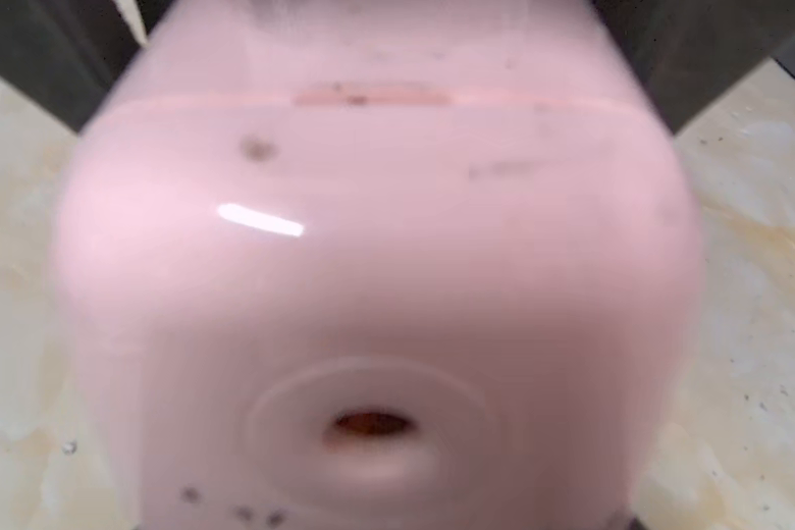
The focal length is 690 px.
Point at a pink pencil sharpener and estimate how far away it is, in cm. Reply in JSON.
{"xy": [381, 259], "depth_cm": 4.7}
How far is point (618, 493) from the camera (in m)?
0.060
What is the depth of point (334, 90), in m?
0.054
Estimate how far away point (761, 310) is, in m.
0.195
